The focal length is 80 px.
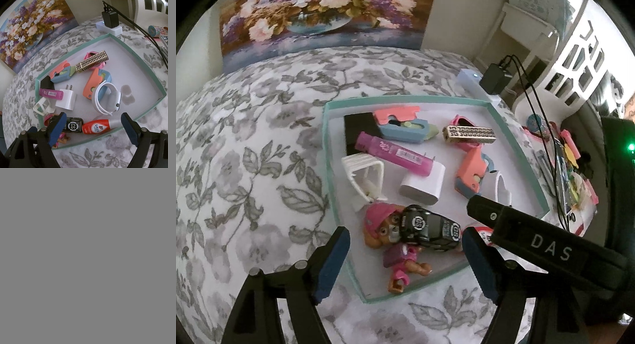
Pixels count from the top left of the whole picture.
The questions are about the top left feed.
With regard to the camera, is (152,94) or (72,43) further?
(72,43)

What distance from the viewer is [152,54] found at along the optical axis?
15.7 centimetres

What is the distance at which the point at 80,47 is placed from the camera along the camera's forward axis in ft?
0.728

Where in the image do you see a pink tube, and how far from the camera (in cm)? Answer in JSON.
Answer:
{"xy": [51, 93], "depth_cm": 16.9}

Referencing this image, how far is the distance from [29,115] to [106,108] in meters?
0.288

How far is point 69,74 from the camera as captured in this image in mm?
207

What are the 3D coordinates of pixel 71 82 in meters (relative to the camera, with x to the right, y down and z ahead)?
(-0.033, -0.003, 0.208)

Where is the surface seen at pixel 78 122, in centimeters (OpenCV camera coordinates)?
(-1.2, 7.2, 13.6)

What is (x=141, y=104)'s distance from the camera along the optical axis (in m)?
0.124

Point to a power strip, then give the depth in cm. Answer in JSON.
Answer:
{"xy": [116, 30], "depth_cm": 21.4}

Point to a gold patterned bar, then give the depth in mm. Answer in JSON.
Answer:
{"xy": [91, 62], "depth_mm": 171}

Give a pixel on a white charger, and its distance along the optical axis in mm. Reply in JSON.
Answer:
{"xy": [67, 99], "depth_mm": 162}

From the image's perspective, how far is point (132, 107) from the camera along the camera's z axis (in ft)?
0.427

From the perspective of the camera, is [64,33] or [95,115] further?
[64,33]

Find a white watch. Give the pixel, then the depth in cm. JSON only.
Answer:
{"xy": [108, 99], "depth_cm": 14.9}

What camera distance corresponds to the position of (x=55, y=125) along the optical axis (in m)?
0.078

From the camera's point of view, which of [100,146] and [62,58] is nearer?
[100,146]

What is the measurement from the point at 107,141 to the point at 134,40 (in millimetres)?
299

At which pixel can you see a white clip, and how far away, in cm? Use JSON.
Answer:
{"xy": [42, 107], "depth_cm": 16.0}

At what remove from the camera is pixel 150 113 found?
0.110m

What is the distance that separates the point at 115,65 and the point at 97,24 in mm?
221

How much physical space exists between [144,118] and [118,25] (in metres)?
0.301

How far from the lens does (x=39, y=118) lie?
0.589 ft
